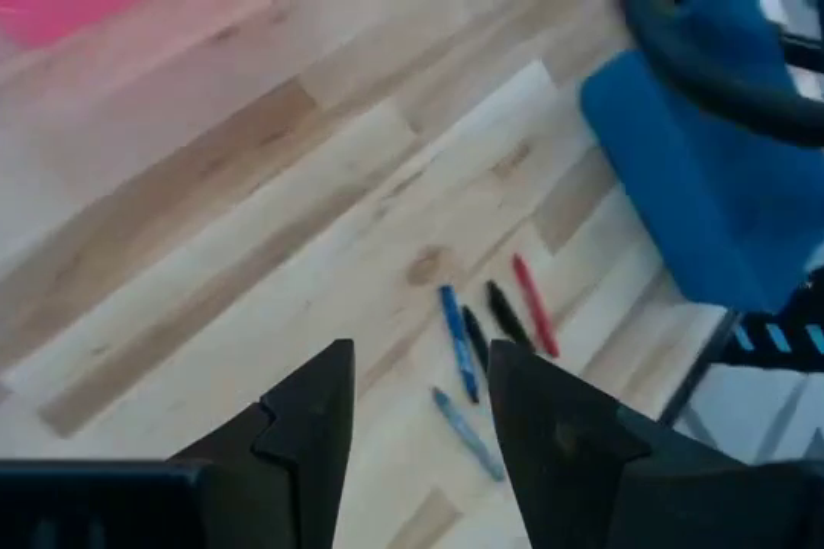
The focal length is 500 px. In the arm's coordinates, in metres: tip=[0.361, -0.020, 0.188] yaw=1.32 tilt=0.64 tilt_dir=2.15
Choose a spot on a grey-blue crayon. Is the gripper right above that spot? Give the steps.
Grey-blue crayon: at (484, 455)
Where the gripper would land: (250, 345)
Gap right in the picture ≈ 0.169 m
Gap up in the picture ≈ -0.082 m
Picture right, in the arm's axes = (cos(yaw), sin(yaw)) = (cos(1.32), sin(1.32)) = (0.248, 0.969)
Picture up, in the arm's axes = (-sin(yaw), cos(yaw)) = (-0.969, 0.248)
Move = gap right × picture right + gap up × picture up = 0.169 × (0.248, 0.969) + (-0.082) × (-0.969, 0.248) = (0.121, 0.143) m
Goal = tip + move = (0.361, -0.020) + (0.121, 0.143) = (0.482, 0.123) m
Length of the move = √(0.121² + 0.143²) = 0.187 m
Lined up (within 0.02 m)? 0.187 ≥ 0.02, so no
